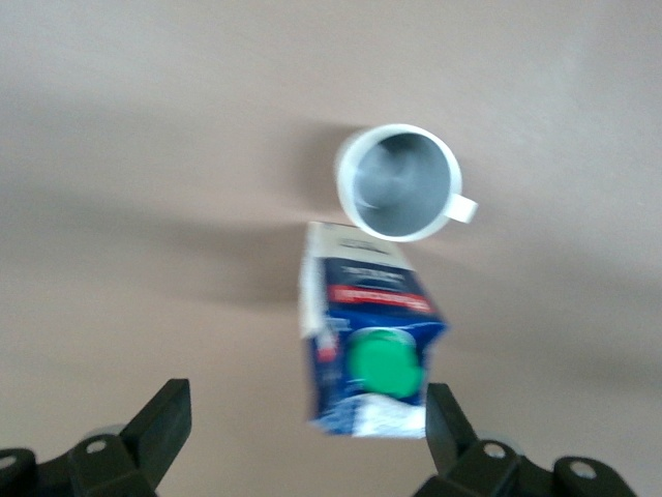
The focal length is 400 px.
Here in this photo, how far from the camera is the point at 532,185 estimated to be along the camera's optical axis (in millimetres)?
388

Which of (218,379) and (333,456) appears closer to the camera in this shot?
(218,379)

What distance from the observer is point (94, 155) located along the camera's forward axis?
353mm

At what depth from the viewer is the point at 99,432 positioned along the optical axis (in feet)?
1.457

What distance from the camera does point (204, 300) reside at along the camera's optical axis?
1.322 ft

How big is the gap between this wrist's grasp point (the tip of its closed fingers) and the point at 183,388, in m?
0.050

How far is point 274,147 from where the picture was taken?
361 millimetres

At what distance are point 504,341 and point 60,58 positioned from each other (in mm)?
501

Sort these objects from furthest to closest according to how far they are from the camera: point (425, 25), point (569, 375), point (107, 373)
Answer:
point (569, 375) > point (107, 373) > point (425, 25)

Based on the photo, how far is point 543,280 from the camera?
0.421 m

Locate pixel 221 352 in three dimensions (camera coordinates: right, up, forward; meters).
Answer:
(-0.119, -0.105, 0.423)

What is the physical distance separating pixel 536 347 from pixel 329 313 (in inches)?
13.28

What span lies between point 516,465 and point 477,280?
1.096 feet

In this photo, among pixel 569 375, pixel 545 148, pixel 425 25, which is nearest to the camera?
pixel 425 25

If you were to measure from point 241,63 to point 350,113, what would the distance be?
10.1 centimetres

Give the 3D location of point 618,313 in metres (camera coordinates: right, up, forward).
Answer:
(0.315, -0.067, 0.441)

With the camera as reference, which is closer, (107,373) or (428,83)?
(428,83)

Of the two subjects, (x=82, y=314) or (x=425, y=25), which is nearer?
(x=425, y=25)

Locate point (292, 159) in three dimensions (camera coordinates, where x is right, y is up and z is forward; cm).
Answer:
(-3.8, 8.5, 36.6)

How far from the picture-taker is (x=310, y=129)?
0.359 m

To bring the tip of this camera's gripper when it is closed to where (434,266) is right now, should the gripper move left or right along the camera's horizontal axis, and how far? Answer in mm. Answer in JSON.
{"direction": "right", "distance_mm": 113}

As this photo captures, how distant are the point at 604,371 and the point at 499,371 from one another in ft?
0.424

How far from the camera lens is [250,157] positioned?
36.3 cm

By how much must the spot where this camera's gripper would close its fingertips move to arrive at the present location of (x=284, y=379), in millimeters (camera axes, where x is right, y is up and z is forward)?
(-44, -76, 274)

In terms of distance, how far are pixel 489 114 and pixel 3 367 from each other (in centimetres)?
54.4

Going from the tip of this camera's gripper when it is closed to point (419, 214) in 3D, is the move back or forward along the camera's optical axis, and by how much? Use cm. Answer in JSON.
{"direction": "forward", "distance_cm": 15.7}

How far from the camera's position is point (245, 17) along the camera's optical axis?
0.327 m
